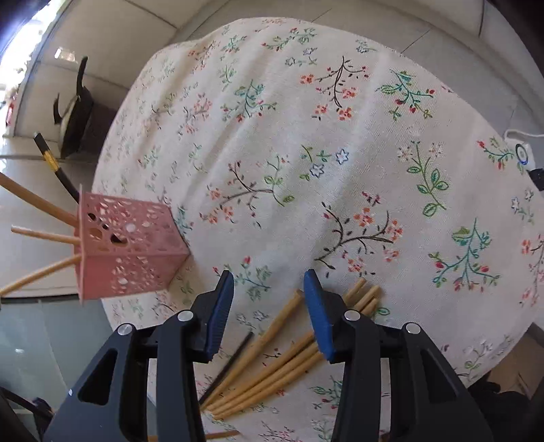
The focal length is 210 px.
Question: How much farther than the point at (328, 272) is the point at (243, 302) from the camera? [centimeters]
Answer: 3.0 centimetres farther.

Question: How much farther than the point at (442, 183) is the point at (293, 304) from the camera? [centimeters]
Answer: 4.2 centimetres farther.

Question: How much farther than the point at (242, 70) is the point at (141, 197) from the camera? [centimeters]
Answer: 7.7 centimetres farther.

Question: What depth would a depth sensor at the camera report for the point at (291, 163)? [centimeters]
Answer: I'd say 13.7 centimetres.

